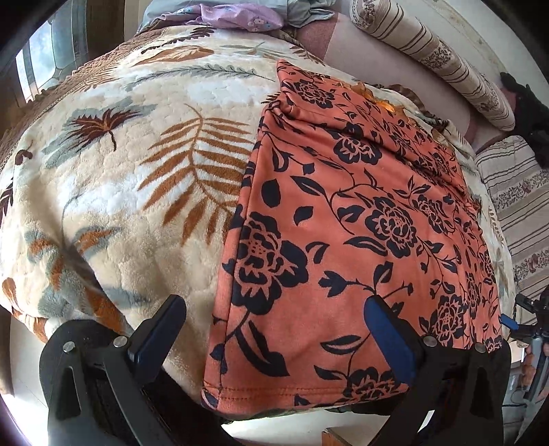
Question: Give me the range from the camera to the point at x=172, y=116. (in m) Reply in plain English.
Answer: 0.180 m or so.

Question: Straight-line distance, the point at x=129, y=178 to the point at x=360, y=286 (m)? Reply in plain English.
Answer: I get 0.200 m.

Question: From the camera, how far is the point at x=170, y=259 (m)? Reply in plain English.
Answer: It's roughly 0.121 m from the lens.

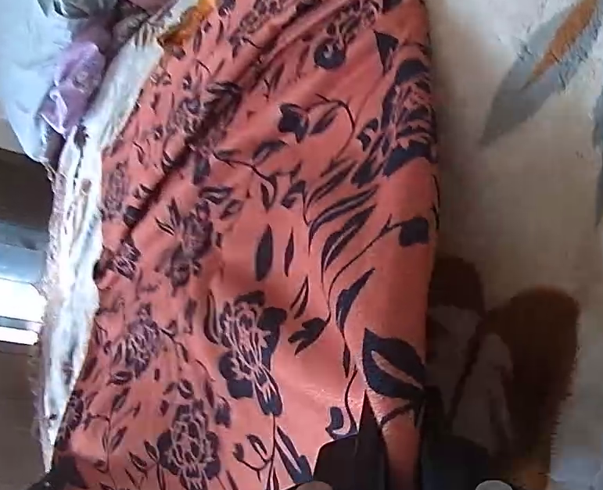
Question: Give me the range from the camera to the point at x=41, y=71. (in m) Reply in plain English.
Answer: 0.848 m or so.

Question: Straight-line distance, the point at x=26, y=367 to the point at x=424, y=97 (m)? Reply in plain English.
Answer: I get 1.322 m.

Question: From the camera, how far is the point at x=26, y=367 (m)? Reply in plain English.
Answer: It's roughly 1.145 m from the lens.

